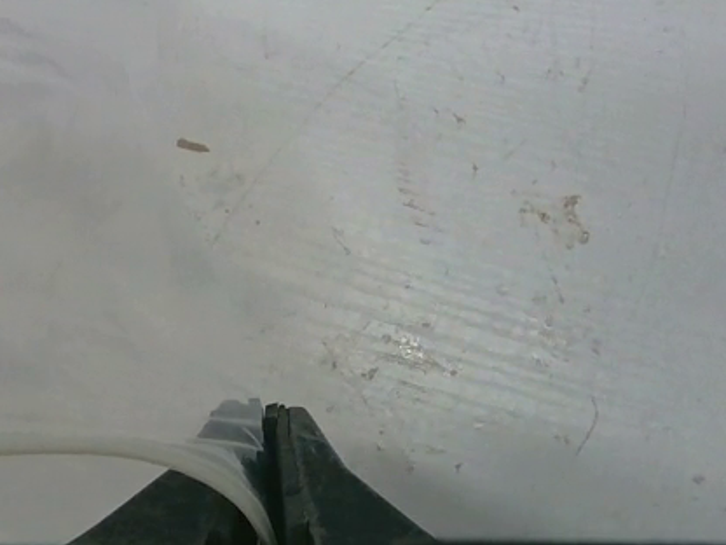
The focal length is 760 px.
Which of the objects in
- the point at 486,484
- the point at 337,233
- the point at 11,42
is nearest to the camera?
the point at 486,484

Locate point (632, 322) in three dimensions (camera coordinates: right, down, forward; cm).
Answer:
(7.7, 1.5, 22.7)

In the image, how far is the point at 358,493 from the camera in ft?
0.31

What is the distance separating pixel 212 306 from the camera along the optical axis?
249mm

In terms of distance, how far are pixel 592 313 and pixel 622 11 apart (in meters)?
0.09

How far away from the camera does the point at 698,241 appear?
229 millimetres

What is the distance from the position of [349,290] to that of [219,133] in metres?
0.07

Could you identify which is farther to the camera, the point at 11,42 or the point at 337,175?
the point at 11,42

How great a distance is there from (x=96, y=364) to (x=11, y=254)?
5.3 centimetres

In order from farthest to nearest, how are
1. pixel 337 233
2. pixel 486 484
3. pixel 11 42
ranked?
pixel 11 42 > pixel 337 233 > pixel 486 484

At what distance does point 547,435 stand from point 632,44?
0.396 ft

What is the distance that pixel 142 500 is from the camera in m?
0.09

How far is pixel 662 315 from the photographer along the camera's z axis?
226 millimetres

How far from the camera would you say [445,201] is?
24.4 centimetres

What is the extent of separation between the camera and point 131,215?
0.849 feet

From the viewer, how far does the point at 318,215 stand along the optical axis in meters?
0.25

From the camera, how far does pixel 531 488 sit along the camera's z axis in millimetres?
223

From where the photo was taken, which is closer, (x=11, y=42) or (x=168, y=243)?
(x=168, y=243)

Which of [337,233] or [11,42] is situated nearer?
[337,233]

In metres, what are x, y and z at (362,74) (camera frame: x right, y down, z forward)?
(-0.001, -0.065, 0.257)

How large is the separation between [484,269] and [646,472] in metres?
0.07

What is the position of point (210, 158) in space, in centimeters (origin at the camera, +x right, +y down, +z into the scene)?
(-5.3, -3.9, 26.0)

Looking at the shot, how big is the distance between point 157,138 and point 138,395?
0.09m
